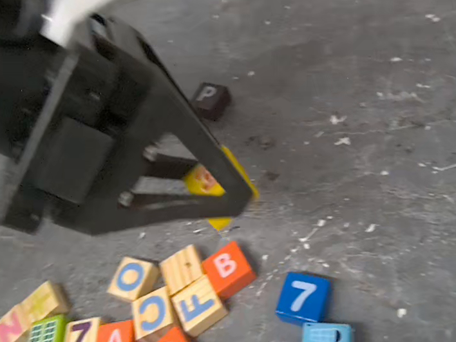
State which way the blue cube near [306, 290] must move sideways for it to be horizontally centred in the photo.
Left
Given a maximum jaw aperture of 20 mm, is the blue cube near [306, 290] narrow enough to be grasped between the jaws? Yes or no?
No
